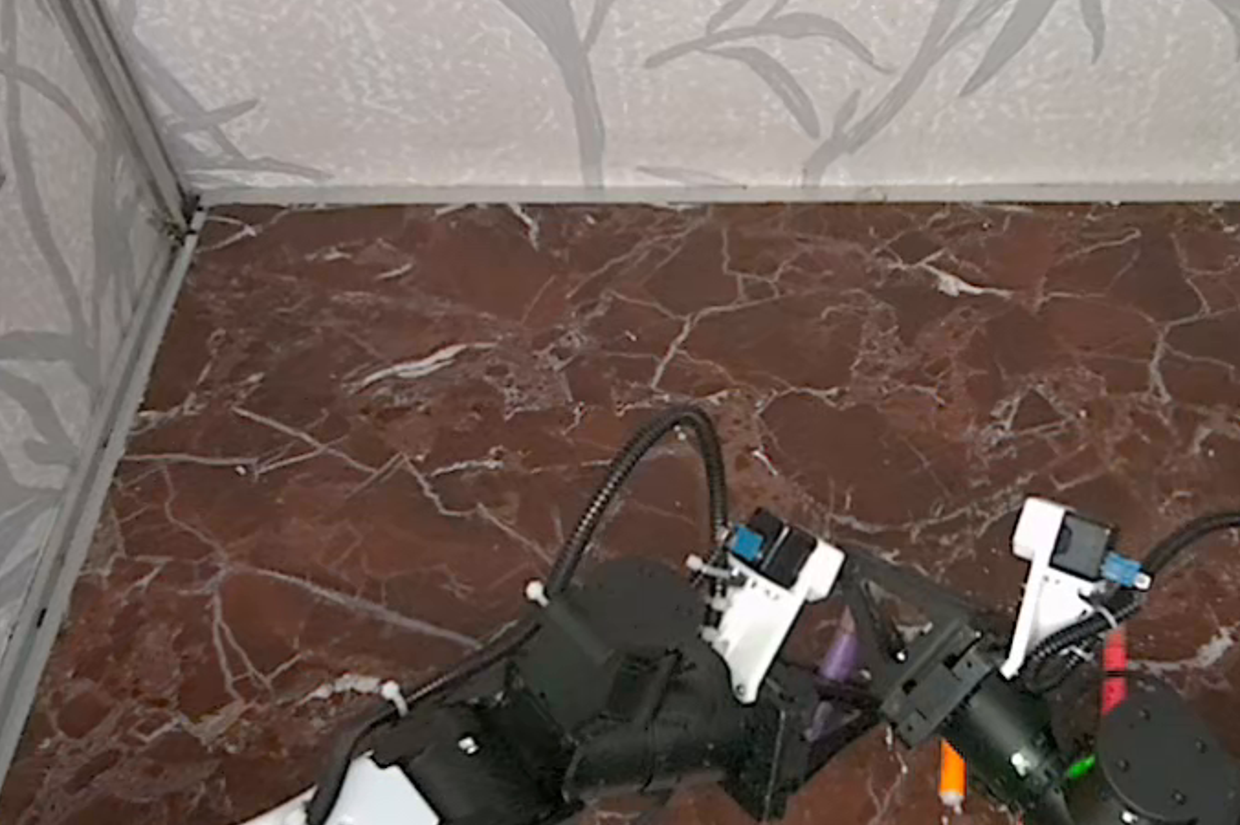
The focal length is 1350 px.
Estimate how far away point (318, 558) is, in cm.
100.4
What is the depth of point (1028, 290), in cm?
117.1
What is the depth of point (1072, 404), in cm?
109.7
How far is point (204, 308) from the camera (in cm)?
116.2
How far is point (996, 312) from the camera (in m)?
1.16
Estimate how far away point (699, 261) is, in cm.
119.4
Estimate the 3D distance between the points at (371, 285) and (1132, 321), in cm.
66.0
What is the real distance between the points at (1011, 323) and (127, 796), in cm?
75.4
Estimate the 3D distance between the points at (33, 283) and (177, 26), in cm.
24.3
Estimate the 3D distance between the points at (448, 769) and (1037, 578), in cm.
30.2
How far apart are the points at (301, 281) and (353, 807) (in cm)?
70.7
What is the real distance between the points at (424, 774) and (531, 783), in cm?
4.9
